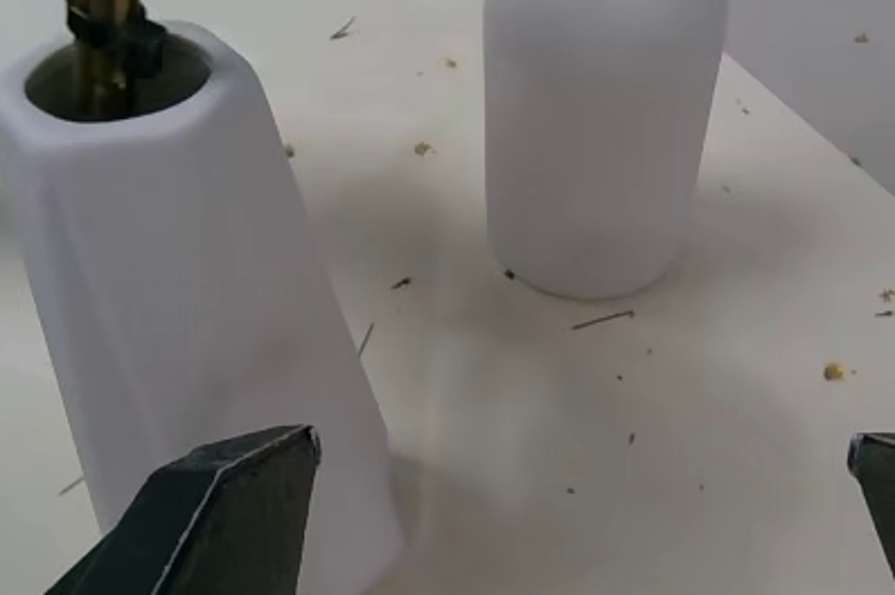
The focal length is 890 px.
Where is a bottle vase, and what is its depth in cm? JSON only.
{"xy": [605, 77], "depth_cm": 26.1}
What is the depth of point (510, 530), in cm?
27.0
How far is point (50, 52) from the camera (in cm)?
16.0
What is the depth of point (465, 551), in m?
0.264
